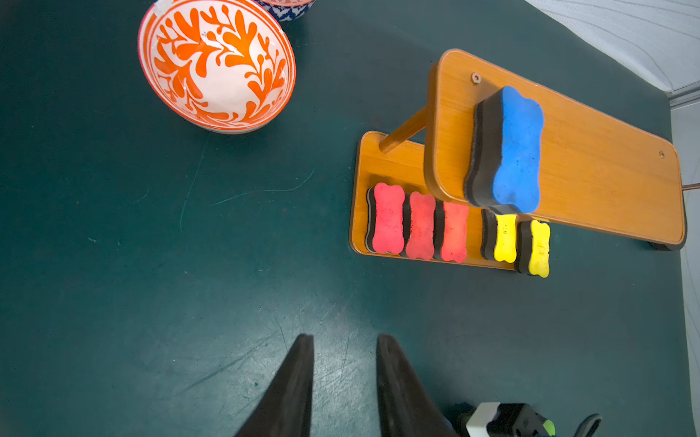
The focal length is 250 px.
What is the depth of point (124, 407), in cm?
20.0
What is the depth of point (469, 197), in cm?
15.2
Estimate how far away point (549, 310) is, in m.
0.363
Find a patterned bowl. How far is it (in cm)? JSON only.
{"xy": [215, 47], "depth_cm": 22.7}
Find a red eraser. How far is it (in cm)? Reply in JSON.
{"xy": [385, 196], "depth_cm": 26.5}
